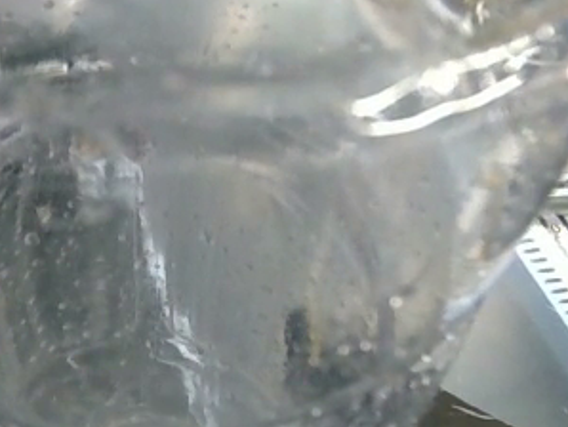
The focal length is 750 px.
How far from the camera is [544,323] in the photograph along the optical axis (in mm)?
672

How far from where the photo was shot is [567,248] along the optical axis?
0.741m

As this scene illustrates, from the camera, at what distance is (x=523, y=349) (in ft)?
2.113

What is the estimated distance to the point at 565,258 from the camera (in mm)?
730

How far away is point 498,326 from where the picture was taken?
650 mm

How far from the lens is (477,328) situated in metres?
0.640
